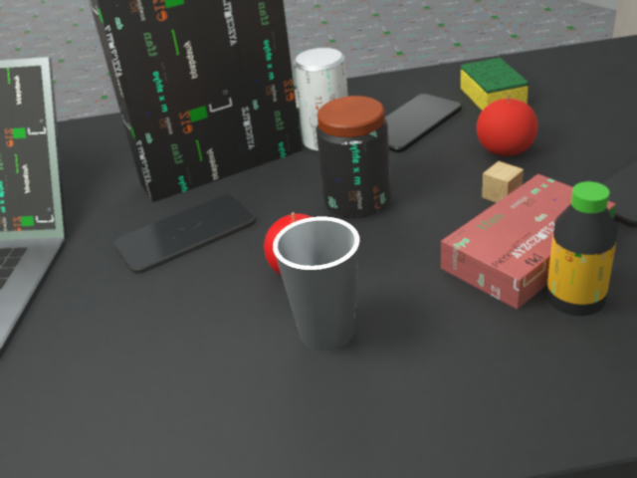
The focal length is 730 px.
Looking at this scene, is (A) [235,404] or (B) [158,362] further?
(B) [158,362]

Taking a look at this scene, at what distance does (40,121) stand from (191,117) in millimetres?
172

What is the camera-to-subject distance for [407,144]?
0.958 meters

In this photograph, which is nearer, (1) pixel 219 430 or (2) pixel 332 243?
(1) pixel 219 430

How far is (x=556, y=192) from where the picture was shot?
0.783 meters

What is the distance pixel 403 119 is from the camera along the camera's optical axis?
1013mm

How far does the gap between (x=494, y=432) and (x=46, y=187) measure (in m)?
0.568

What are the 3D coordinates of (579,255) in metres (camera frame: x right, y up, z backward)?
(0.229, -0.014, -0.642)

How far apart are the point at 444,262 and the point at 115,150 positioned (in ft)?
1.742

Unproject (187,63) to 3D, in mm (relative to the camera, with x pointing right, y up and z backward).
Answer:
(-152, 204, -848)

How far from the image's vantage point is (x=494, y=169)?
840mm

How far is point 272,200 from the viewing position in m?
0.894

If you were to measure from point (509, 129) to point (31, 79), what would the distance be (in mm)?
561

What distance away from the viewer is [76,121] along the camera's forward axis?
3.710 feet

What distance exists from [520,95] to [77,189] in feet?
2.012

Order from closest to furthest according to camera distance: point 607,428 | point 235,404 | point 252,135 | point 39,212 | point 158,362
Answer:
point 607,428 < point 235,404 < point 158,362 < point 39,212 < point 252,135

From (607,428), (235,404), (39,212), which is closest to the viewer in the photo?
(607,428)

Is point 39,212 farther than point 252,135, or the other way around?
point 252,135

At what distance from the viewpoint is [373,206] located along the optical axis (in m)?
0.835

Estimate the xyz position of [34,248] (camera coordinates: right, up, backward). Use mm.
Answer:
(-326, -11, -839)

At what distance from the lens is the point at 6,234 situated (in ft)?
2.818

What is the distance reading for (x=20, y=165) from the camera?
0.848 metres

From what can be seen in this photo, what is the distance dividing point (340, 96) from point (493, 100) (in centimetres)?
22.3
